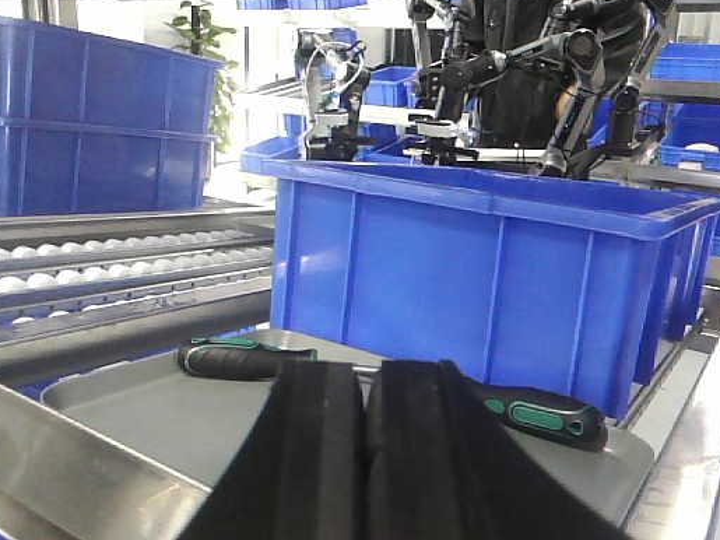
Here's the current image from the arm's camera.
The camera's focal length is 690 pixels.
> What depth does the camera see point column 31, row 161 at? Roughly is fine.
About 1.21 meters.
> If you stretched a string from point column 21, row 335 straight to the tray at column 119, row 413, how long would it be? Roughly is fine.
The distance is about 0.15 meters.
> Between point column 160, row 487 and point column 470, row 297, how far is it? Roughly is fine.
approx 0.28 meters
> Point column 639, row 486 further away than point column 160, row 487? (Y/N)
Y.
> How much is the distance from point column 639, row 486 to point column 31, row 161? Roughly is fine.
About 1.12 meters.
